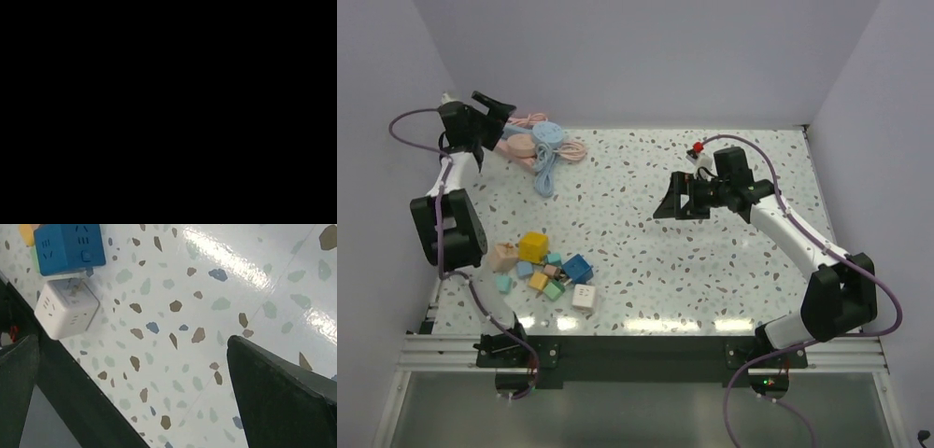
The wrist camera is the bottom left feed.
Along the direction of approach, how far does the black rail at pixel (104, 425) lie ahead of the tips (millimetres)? About 79mm
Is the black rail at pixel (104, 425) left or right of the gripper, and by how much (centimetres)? Left by 4.1cm
